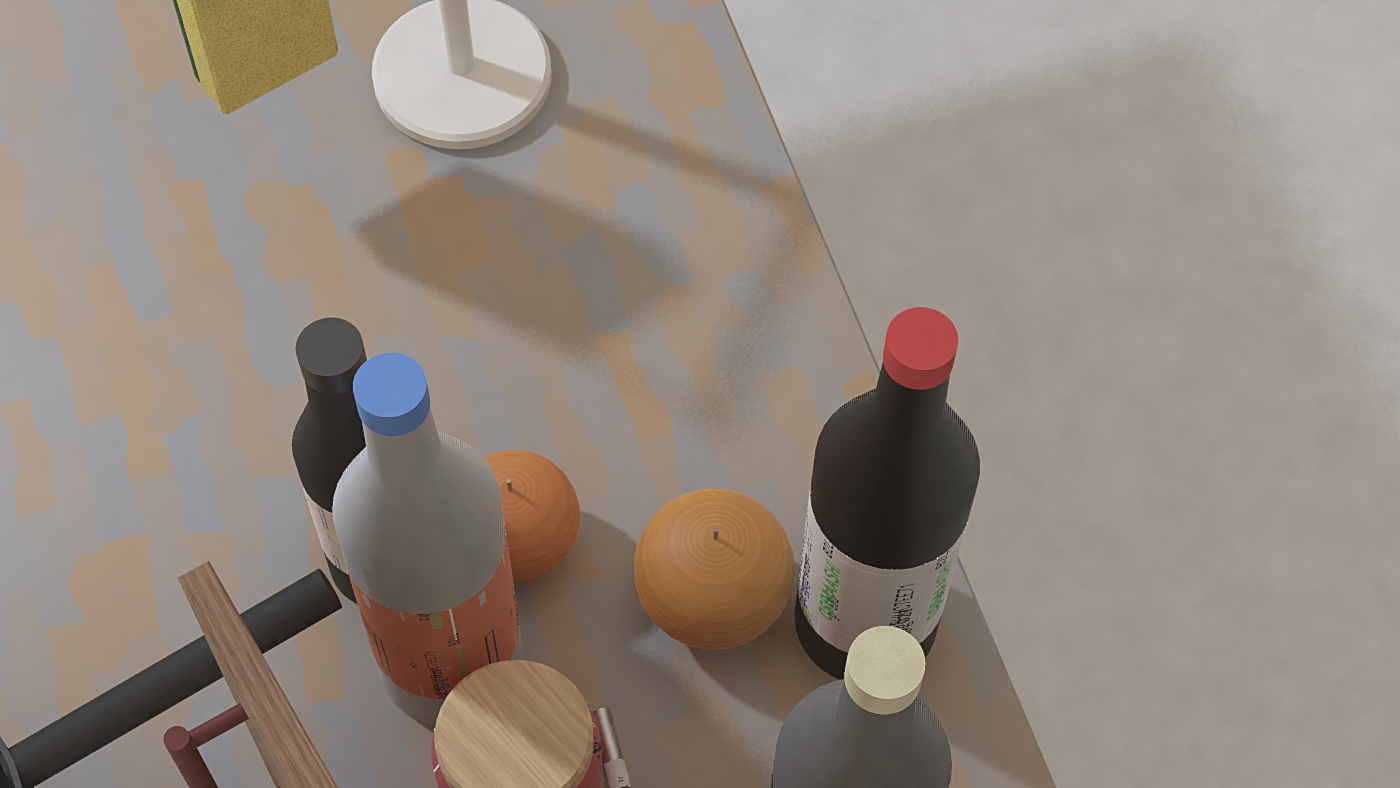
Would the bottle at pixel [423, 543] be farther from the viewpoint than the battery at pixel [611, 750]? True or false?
False
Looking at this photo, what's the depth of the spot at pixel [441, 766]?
106.8 cm.
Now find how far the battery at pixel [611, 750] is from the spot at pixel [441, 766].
I get 12.2 cm.
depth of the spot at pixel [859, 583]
The depth is 108.2 cm.
